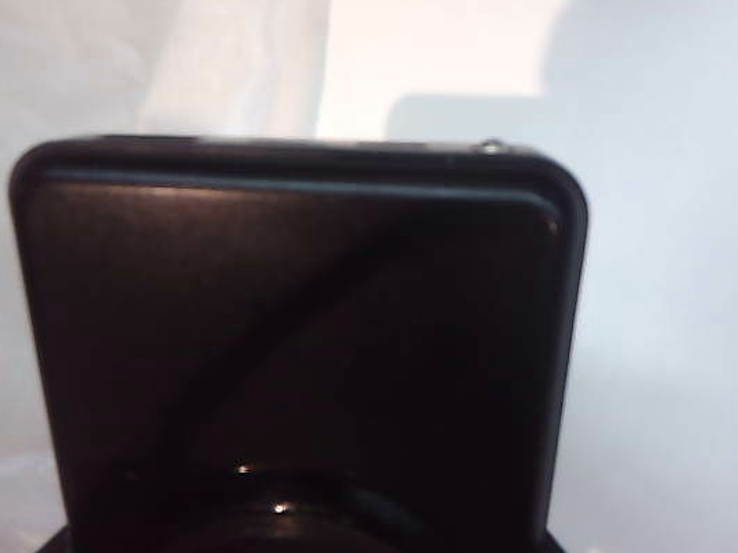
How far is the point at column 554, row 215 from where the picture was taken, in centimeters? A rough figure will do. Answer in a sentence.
The distance from the camera to the point at column 554, row 215 is 7 cm.
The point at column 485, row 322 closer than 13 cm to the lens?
yep
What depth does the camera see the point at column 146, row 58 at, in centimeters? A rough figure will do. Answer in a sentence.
The distance from the camera to the point at column 146, row 58 is 20 cm.
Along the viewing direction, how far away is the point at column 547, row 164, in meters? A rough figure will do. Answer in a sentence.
From the viewpoint of this photo, the point at column 547, row 164 is 0.07 m away.
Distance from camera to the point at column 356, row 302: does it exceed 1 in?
yep
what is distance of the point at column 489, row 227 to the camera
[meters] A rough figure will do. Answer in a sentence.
The depth of the point at column 489, row 227 is 0.07 m.
